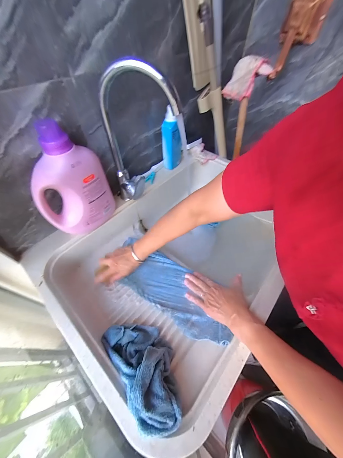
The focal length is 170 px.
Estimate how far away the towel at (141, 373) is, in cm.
33.2
